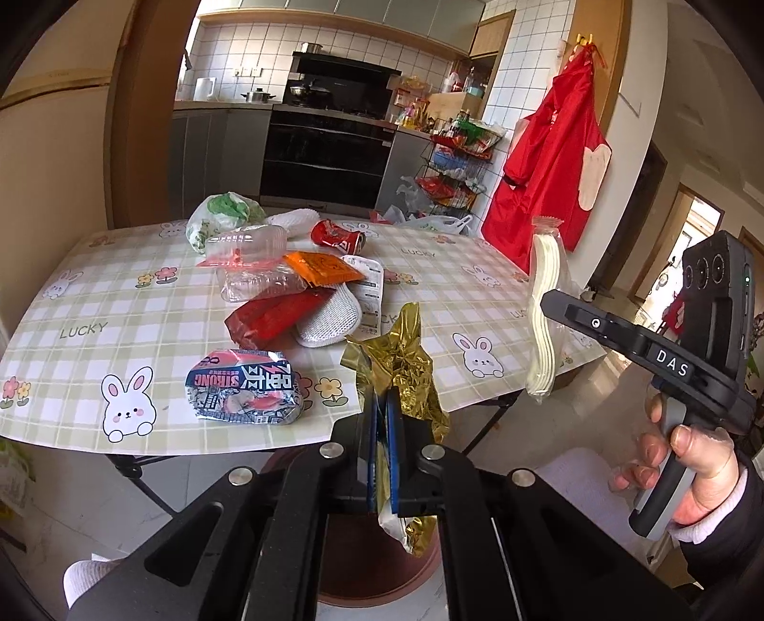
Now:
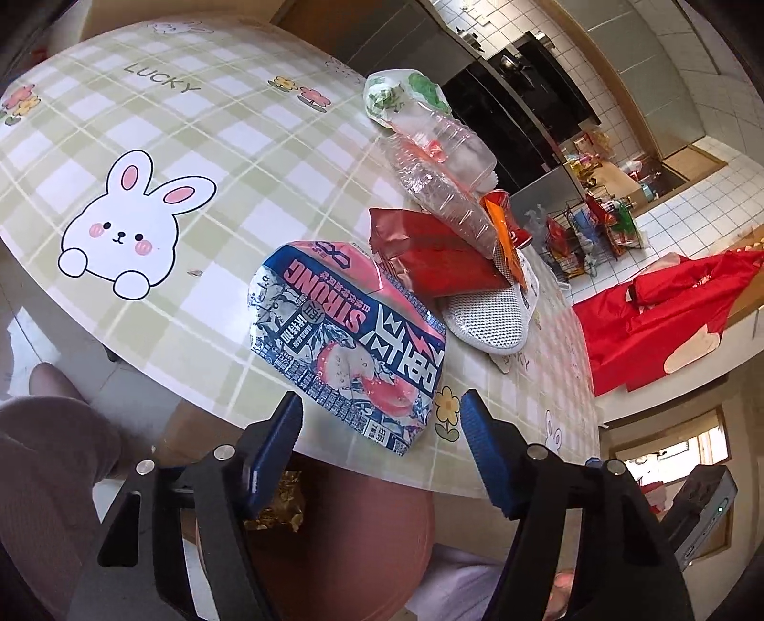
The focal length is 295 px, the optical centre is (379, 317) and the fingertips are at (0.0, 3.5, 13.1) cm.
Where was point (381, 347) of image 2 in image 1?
[253, 384]
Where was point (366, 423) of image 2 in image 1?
[255, 418]
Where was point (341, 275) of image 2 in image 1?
[218, 367]
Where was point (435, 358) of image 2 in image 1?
[285, 370]
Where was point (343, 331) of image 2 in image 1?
[231, 388]
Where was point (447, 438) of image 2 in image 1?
[337, 404]
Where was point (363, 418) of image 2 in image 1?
[253, 417]
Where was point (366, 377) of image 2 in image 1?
[250, 401]
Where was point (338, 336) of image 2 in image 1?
[229, 392]
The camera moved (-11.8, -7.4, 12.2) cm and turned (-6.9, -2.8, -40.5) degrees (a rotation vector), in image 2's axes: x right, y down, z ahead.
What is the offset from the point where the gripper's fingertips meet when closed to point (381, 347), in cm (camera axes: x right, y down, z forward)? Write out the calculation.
Match in image 1: (253, 384)
Lens distortion: too large to triangulate
Estimated depth ~ 15.6 cm
Right of the camera = (x - centre x) * depth / focal length = (381 - 379) * 15.6 / 295 = 0.1 cm
Down from the camera = (y - centre y) * depth / focal length = (347 - 317) * 15.6 / 295 = 1.6 cm
From the fingertips = (right, down, depth) - fingertips = (0.1, 1.6, 15.6) - (0.0, 3.5, 13.1) = (0.1, -1.9, 2.5) cm
If I closed now, would that point be between the fingertips? no
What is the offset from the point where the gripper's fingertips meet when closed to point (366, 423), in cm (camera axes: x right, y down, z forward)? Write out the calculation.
Match in image 1: (255, 418)
Lens distortion: large, but it mostly cancels out here
With the camera's turn undone = (255, 418) rotated by (6.9, 2.8, 40.5) degrees = (250, 286)
Shift in y = 286 - 423 = -137 px
Pixels from centre = 286 - 317 = -31 px
Depth = (focal length * move down - pixels from centre * move ahead) / shift = (295 * (-7.4) - (-31) * 12.2) / (-137) = (-2183 - (-378.2)) / (-137) = -1804.8 / (-137) = 13.2 cm
Right of the camera ~ -0.6 cm
Down from the camera ~ 4.9 cm
From the fingertips = (right, down, depth) - fingertips = (-0.6, 4.9, 13.2) - (0.0, 3.5, 13.1) = (-0.6, 1.4, 0.1) cm
If I closed now, would that point be between the fingertips? maybe
